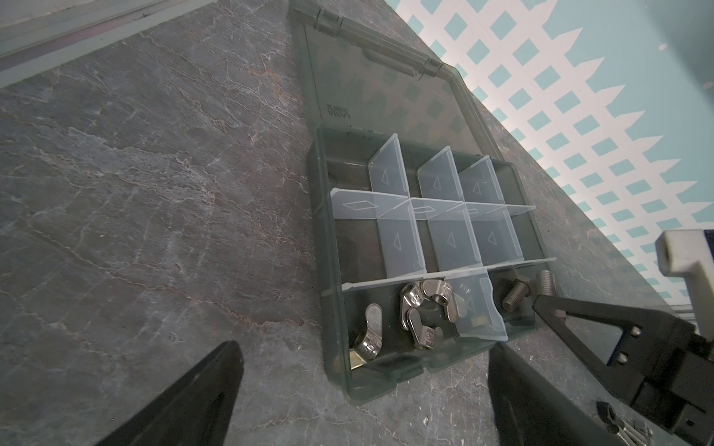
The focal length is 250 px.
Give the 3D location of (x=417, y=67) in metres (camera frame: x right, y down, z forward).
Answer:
(0.090, -0.226, 0.407)

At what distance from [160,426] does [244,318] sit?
121 mm

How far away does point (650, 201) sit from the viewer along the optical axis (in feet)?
1.711

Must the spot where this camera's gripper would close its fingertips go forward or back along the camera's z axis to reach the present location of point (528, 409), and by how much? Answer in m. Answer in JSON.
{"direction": "back", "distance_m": 0.026}

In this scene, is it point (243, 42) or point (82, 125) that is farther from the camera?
point (243, 42)

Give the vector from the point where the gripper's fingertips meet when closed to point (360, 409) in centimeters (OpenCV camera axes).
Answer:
(0.0, 9.3, 10.3)

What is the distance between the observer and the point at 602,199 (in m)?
0.557

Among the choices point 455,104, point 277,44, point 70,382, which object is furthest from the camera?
point 455,104

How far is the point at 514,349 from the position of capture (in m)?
0.305

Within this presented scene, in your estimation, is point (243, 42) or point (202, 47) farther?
point (243, 42)

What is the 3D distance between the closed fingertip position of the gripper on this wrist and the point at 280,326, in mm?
118

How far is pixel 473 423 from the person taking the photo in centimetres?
24.3

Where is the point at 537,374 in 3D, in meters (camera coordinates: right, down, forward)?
(0.053, 0.044, 0.075)

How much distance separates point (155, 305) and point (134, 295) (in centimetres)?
1.3

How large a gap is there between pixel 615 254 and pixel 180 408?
0.796m

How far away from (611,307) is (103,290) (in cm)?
36.1

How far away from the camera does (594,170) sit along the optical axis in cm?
52.6

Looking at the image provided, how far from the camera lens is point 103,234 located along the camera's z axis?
0.159 meters

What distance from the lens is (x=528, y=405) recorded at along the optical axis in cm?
6.8

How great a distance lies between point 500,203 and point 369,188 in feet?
0.517

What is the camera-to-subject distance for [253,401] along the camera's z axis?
16.7 cm

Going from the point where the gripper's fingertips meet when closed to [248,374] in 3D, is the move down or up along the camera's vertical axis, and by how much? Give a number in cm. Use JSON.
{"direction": "down", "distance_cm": 5.1}

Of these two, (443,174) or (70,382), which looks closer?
(70,382)

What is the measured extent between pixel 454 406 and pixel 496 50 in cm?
52.8

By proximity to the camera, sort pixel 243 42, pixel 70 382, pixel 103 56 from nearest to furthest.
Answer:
pixel 70 382, pixel 103 56, pixel 243 42

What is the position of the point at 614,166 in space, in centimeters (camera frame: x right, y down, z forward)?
(51.2, -9.3, 50.5)

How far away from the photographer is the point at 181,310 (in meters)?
0.165
